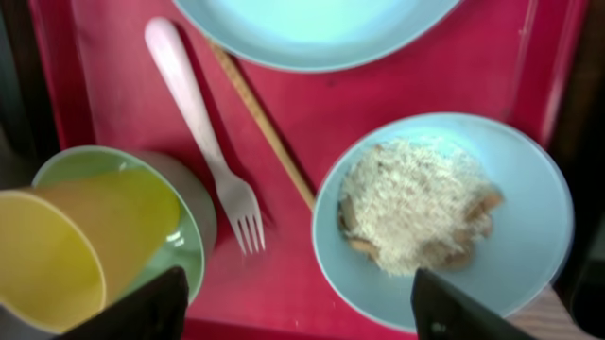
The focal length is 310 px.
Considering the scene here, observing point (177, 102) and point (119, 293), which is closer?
point (119, 293)

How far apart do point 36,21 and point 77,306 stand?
17.9cm

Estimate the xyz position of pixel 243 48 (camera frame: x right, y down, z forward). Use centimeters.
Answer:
(-3.2, -7.0, 17.6)

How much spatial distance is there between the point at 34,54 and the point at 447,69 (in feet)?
0.863

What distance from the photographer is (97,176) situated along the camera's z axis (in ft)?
0.596

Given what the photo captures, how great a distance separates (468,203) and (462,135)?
0.140ft

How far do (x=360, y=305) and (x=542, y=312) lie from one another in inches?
5.28

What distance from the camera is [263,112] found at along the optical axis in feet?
0.642

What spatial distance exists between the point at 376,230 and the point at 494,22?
0.134 m

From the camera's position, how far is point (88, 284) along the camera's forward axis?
0.598 feet

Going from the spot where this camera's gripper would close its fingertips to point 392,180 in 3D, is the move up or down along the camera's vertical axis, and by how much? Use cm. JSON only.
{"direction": "up", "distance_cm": 2.8}

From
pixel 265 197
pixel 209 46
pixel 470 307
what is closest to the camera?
pixel 470 307

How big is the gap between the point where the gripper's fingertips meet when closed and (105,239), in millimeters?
105

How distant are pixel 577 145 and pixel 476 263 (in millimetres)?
85

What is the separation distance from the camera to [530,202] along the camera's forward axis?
160mm

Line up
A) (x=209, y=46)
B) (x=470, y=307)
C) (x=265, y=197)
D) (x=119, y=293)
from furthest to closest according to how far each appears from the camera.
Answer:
(x=265, y=197) → (x=209, y=46) → (x=119, y=293) → (x=470, y=307)

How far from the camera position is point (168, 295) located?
81 mm

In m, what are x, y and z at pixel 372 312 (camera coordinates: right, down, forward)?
(0.042, 0.082, 0.175)

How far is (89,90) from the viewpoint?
215 mm

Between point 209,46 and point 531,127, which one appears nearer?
point 531,127

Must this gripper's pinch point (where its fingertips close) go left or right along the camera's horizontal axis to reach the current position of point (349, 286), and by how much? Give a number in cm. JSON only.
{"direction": "right", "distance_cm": 2.9}

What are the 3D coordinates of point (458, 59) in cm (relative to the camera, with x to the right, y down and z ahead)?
(8.9, -6.1, 17.1)

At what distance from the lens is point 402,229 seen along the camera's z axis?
18.9 cm

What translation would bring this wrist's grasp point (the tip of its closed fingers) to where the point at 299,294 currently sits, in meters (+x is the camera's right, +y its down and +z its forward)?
(0.000, 0.061, 0.139)

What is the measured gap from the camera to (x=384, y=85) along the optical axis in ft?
0.596

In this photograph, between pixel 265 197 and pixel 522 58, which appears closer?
pixel 522 58

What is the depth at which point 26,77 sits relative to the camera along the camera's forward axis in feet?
0.666
